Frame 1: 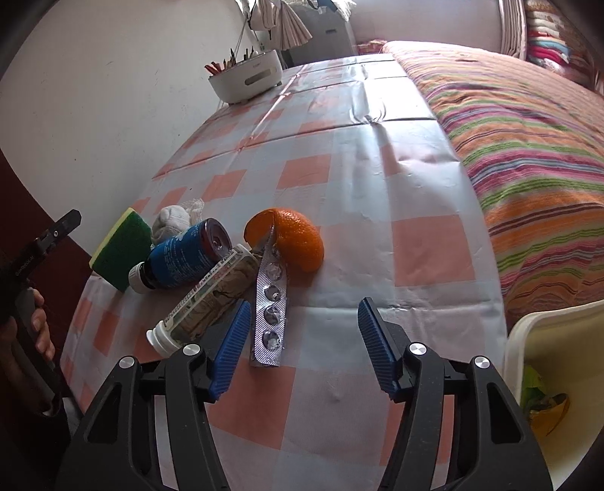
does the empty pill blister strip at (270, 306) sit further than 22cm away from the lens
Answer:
No
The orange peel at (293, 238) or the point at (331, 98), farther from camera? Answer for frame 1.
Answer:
The point at (331, 98)
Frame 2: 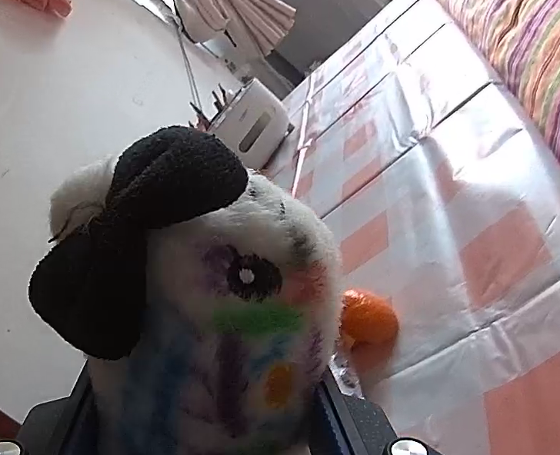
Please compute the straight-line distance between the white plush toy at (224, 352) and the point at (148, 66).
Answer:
About 154.2cm
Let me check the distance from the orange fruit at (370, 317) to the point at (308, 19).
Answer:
About 211.6cm
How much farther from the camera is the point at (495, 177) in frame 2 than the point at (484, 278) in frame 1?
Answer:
19.4cm
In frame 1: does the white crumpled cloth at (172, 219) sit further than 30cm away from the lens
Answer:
No
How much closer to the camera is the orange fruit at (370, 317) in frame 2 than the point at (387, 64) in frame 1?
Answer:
19.6cm
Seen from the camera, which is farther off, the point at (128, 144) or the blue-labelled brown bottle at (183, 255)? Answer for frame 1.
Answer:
The point at (128, 144)
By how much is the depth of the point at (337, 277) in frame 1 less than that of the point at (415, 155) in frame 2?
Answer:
28.0cm
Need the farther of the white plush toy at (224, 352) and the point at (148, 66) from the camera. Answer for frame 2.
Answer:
The point at (148, 66)
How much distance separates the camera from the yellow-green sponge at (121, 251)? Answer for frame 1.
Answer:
About 21.4cm
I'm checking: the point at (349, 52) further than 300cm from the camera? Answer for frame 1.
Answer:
No
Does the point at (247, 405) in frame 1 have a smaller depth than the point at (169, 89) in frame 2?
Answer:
Yes
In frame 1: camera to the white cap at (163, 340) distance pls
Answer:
About 13.3cm
